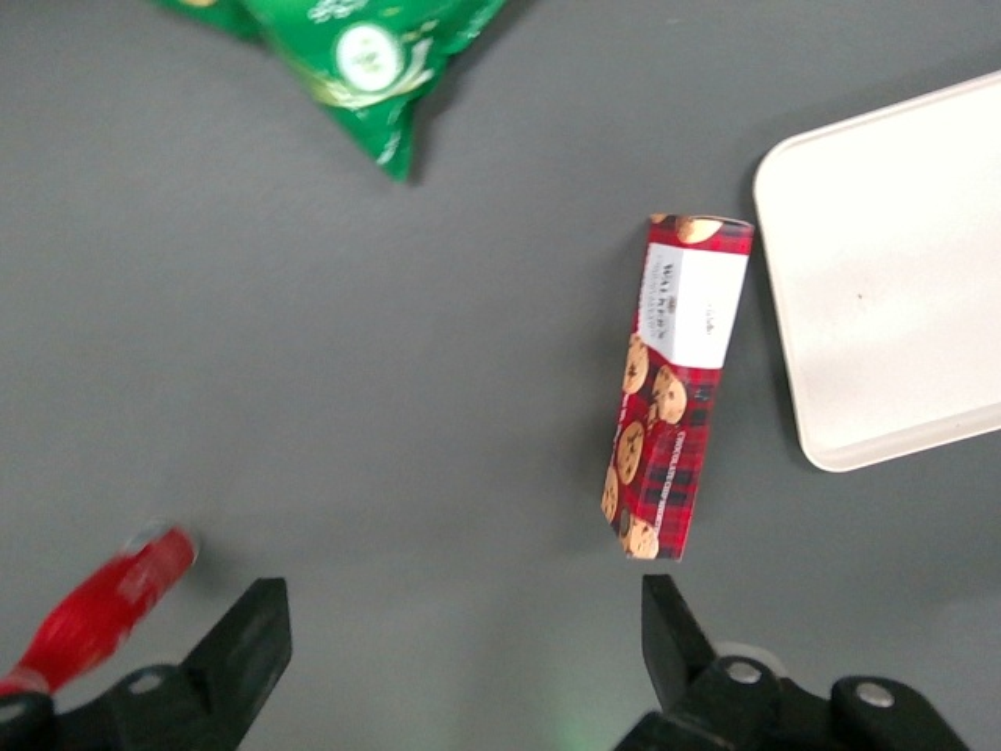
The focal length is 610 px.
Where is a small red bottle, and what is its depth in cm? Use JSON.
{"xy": [94, 618], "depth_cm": 39.0}
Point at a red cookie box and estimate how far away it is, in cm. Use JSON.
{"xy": [673, 384], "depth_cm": 39.7}
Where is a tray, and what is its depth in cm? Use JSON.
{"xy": [892, 282], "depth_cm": 46.5}
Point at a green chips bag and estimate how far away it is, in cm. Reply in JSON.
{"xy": [362, 47], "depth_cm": 37.5}
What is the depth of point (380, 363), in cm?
47.8
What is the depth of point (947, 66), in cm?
42.6
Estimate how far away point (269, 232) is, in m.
0.45
